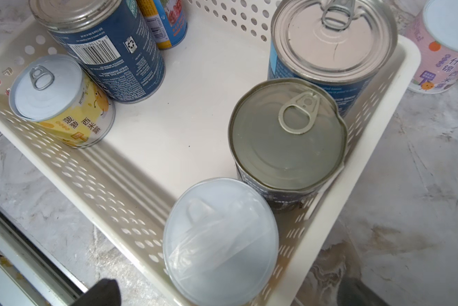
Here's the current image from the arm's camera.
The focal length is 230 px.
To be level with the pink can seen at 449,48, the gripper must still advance 6.7 inches.
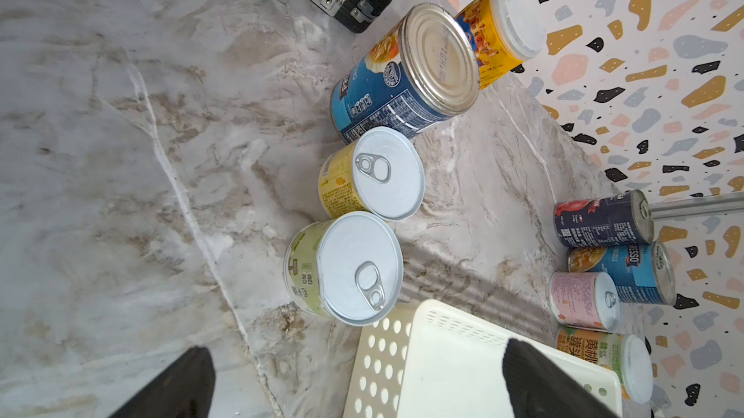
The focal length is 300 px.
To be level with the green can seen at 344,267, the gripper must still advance 4.0 inches.
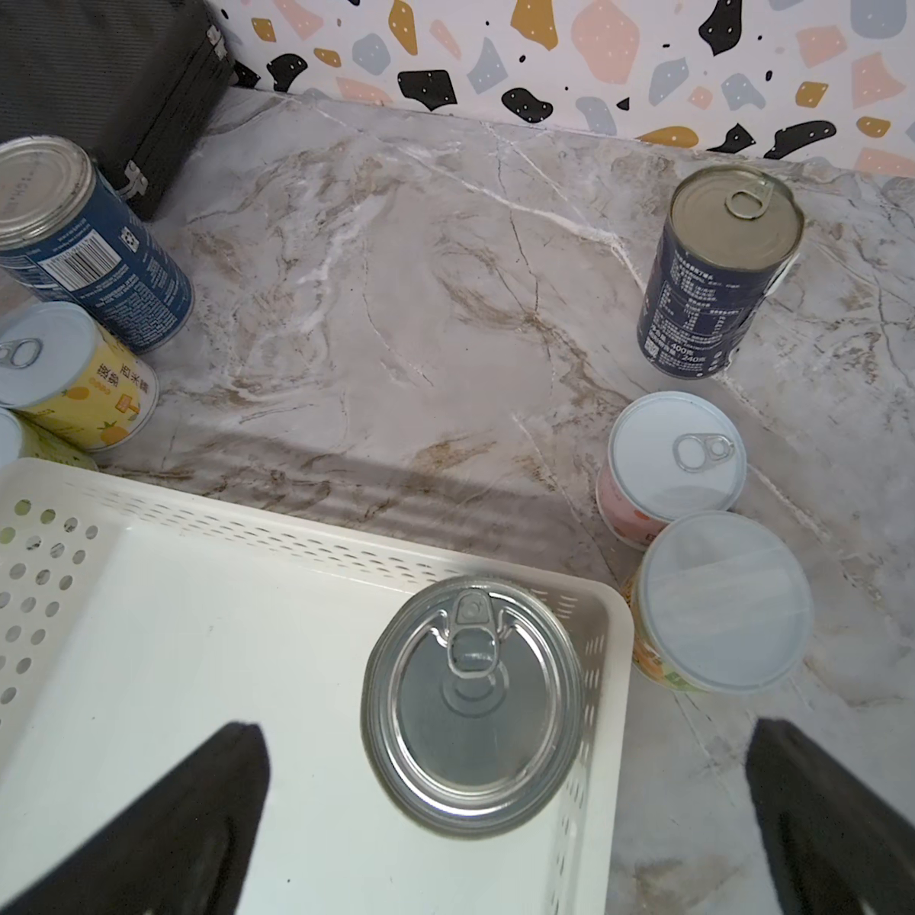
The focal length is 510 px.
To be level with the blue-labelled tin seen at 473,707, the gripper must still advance 2.9 inches.
